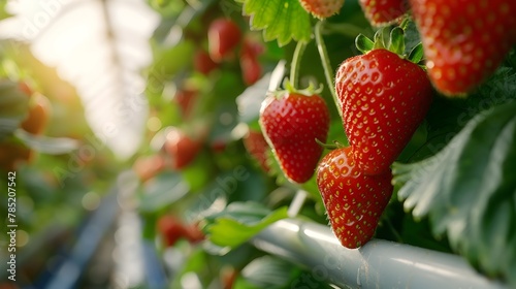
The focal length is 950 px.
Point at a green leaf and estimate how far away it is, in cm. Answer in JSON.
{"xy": [240, 223], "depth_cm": 43.0}
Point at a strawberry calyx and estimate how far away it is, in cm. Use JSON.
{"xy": [390, 43], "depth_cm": 33.2}
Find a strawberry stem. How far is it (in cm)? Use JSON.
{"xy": [326, 65], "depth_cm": 37.8}
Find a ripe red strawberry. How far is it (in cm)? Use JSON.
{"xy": [381, 105], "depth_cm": 32.4}
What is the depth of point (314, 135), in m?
0.39
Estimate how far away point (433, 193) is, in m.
0.27
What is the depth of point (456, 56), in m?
0.26
